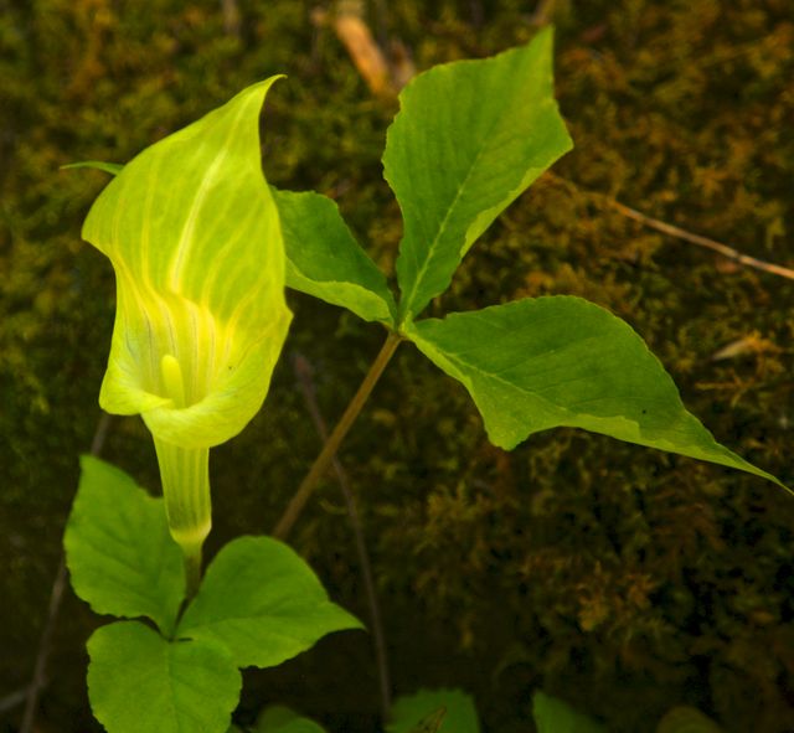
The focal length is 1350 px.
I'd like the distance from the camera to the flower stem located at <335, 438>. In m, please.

Depth: 0.320 metres.

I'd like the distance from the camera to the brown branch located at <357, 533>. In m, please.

Depth: 0.360 metres.

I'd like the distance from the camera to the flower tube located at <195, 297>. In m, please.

Depth: 0.258 metres.

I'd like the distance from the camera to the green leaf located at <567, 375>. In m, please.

Depth: 0.279 metres.

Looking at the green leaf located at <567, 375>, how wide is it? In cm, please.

3.5 centimetres wide.

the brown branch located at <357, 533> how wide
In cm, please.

I'd estimate 0.3 centimetres.

